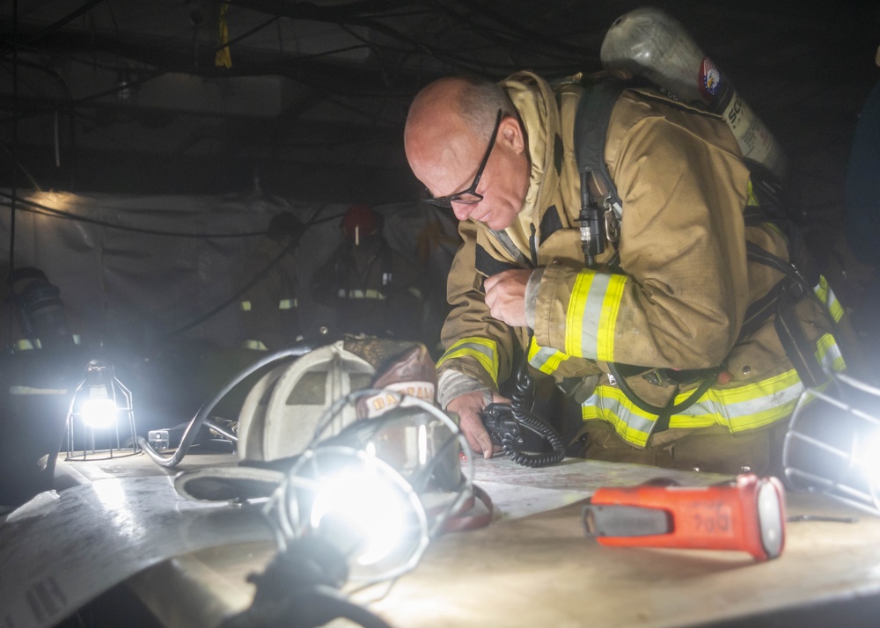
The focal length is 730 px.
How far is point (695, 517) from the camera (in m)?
1.120
